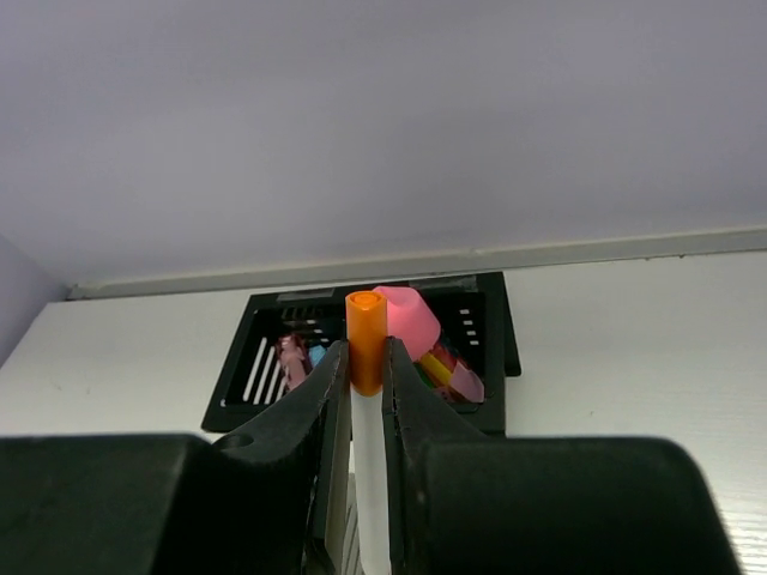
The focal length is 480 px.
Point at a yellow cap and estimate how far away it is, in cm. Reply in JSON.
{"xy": [366, 306], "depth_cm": 13.2}
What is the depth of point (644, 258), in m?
0.42
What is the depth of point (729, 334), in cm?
35.7
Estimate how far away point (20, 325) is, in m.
0.67
